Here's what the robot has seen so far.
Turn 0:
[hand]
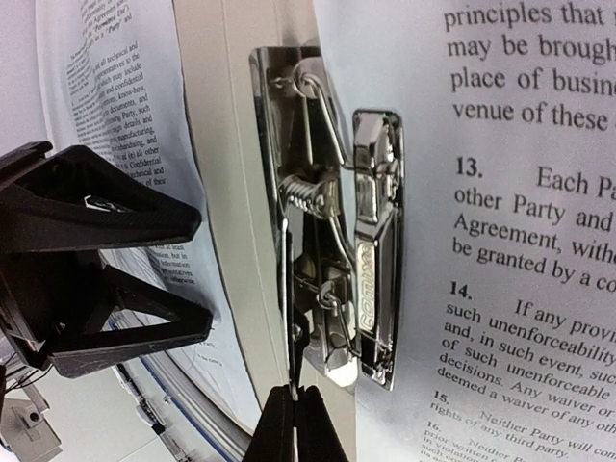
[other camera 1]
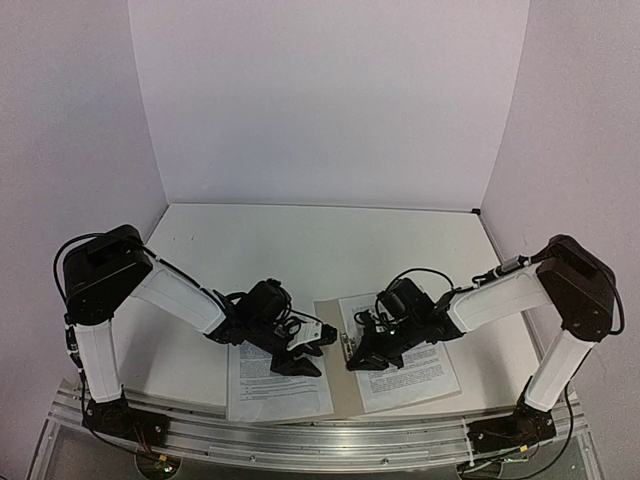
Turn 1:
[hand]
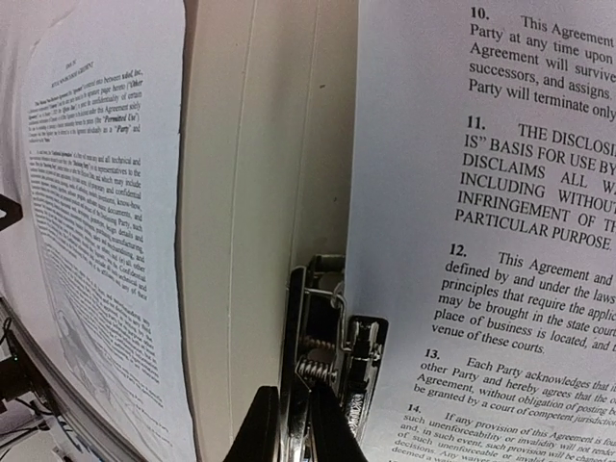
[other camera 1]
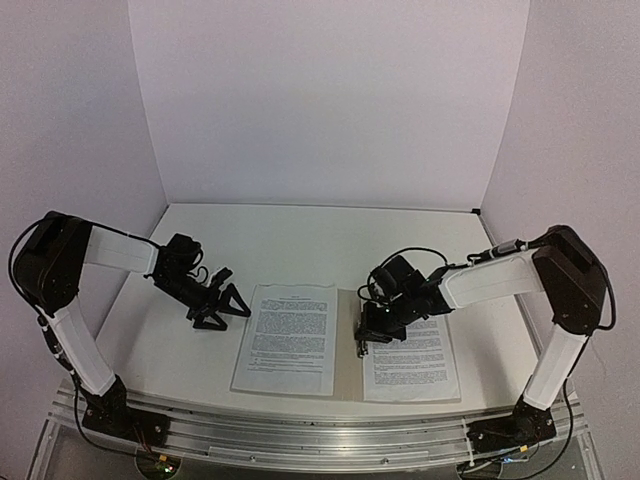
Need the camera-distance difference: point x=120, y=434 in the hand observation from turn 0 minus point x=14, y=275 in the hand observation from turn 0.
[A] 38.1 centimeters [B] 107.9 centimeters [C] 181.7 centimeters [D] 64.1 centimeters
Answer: B
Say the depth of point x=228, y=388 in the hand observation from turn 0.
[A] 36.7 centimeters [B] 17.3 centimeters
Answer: B
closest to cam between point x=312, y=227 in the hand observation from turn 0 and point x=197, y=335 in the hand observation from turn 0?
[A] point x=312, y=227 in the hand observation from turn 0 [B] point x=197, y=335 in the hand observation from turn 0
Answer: A
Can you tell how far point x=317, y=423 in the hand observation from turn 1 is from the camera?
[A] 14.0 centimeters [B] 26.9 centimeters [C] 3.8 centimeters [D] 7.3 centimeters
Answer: D
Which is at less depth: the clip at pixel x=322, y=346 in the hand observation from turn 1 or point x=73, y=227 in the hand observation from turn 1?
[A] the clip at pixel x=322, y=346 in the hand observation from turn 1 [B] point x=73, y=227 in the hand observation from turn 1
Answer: A
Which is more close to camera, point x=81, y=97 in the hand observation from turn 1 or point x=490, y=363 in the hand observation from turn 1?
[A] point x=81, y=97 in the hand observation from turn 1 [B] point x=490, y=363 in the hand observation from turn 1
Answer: B
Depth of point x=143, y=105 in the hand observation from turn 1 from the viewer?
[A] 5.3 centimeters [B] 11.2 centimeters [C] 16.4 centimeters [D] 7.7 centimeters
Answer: B
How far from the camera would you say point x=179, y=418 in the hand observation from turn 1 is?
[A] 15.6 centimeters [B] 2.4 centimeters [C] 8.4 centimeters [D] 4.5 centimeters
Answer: A
